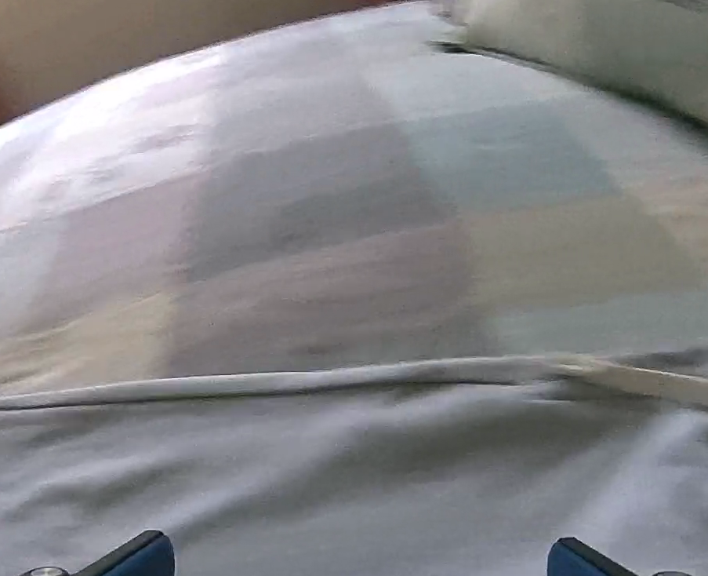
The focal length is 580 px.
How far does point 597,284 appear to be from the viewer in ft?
1.367

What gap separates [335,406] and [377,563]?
0.376ft

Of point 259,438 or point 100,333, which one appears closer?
point 259,438

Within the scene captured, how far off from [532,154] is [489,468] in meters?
0.376

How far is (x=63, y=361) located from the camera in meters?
0.475

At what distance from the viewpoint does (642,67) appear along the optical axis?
2.055ft

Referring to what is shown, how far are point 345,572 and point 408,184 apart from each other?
389 millimetres

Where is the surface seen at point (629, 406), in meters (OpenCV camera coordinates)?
(0.169, 0.066, 0.329)

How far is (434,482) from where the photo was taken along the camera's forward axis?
1.037 feet

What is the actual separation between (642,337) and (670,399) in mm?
56

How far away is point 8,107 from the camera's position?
83.06 inches

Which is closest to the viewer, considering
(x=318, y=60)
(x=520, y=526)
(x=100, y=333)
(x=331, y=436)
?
(x=520, y=526)

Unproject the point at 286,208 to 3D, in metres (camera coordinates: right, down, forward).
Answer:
(-0.066, -0.080, 0.581)

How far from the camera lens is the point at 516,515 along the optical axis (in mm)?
289

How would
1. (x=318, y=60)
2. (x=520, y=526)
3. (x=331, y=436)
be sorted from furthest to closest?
(x=318, y=60)
(x=331, y=436)
(x=520, y=526)

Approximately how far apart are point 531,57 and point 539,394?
634mm

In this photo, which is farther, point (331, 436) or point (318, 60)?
point (318, 60)

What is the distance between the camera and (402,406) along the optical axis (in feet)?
1.190

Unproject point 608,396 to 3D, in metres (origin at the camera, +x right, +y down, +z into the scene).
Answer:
(0.157, 0.062, 0.338)

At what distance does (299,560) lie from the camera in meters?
0.291

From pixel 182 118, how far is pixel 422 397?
2.317 ft

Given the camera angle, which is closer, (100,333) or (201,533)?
(201,533)

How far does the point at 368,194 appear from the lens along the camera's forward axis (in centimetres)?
57.2
